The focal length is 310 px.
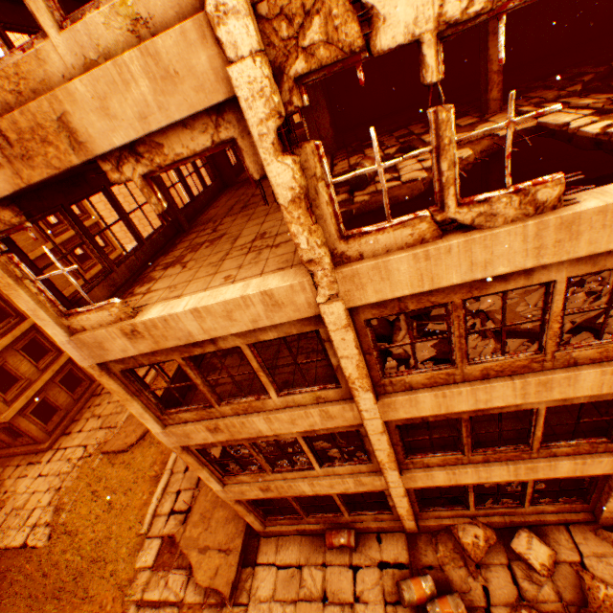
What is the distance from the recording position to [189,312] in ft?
16.5

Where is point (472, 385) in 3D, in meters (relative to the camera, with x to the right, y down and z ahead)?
(3.03, 1.44, 5.58)

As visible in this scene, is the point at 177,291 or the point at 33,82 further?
the point at 177,291

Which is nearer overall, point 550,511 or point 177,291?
point 177,291

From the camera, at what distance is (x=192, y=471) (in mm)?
13656

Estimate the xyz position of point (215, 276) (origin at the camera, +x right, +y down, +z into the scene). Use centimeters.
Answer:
(-176, -58, 589)

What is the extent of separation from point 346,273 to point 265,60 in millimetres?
2565

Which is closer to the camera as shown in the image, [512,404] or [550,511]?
[512,404]

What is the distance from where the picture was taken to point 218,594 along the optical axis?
9781mm

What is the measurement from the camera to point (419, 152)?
359 centimetres

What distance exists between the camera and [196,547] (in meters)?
10.6

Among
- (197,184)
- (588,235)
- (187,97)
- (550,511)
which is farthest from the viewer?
(197,184)

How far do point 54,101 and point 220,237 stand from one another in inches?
180

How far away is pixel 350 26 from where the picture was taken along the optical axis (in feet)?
9.64

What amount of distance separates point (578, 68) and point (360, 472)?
1452 cm

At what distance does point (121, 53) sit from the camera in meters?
3.18

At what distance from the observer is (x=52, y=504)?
15.5 meters

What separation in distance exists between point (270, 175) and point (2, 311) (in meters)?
25.0

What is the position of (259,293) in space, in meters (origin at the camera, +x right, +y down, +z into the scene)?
(-0.73, -0.20, 4.69)

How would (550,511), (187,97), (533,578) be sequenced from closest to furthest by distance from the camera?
1. (187,97)
2. (533,578)
3. (550,511)

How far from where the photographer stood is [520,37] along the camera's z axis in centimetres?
1366

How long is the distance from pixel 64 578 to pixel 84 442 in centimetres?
752

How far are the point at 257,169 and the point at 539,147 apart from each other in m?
15.7
